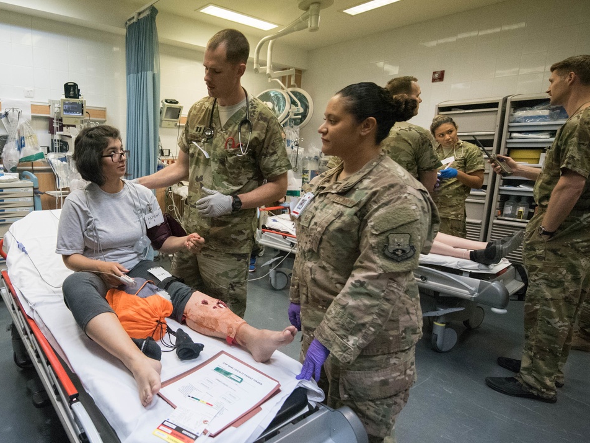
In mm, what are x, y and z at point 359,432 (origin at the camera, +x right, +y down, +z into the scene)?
(186, 610, 1102)

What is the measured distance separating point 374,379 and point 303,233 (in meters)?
0.50

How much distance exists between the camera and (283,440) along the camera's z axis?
1.06m

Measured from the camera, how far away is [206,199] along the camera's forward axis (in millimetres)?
1708

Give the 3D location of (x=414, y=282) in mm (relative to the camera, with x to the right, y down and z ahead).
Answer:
(385, 196, 1217)

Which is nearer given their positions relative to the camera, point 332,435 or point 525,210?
point 332,435

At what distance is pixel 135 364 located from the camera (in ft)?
4.07

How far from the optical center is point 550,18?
13.1 ft

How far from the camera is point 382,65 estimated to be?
5.44 meters

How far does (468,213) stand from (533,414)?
109 inches

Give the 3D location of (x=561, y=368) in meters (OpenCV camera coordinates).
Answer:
(1.71, 0.94, 2.44)

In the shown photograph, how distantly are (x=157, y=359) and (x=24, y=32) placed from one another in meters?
4.31

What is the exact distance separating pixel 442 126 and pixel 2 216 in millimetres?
3860

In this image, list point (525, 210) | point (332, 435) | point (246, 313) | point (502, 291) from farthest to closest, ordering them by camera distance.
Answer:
point (525, 210) > point (246, 313) > point (502, 291) > point (332, 435)

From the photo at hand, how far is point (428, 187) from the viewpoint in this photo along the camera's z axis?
2423mm

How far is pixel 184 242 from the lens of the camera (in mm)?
1813

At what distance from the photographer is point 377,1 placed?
427 cm

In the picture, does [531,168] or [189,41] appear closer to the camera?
[531,168]

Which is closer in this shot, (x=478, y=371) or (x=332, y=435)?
(x=332, y=435)

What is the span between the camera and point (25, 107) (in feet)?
13.2

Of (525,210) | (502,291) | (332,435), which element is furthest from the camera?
(525,210)

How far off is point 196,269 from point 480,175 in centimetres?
270

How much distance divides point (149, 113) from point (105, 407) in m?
3.83
